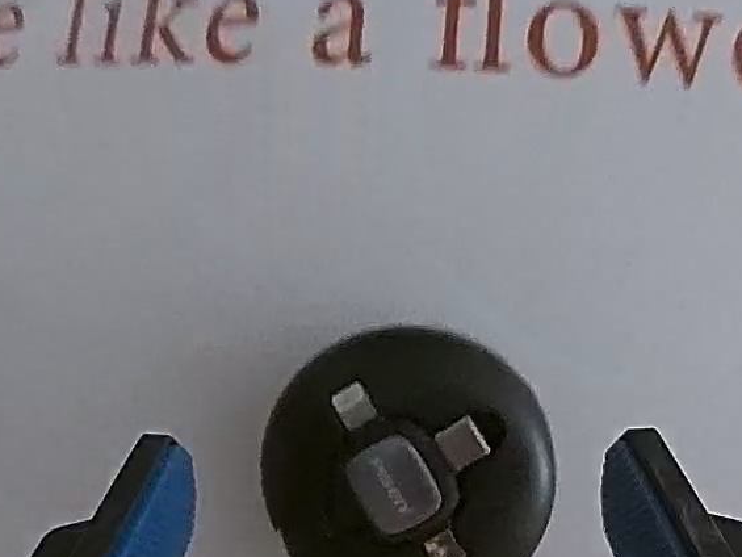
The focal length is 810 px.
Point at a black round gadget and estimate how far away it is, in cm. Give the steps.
Pixel: (407, 482)
Opposite edges: (282, 537), (540, 408)
Size in the image = sqrt((540 - 282)**2 + (537 - 408)**2) = 288 px
Physical size ~ 5.2 cm
Depth = focal length * physical size / size in the image = 810 * 5.2 / 288 = 14.6 cm
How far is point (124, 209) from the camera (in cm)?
18.0
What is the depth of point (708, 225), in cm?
15.6
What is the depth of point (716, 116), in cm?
15.7
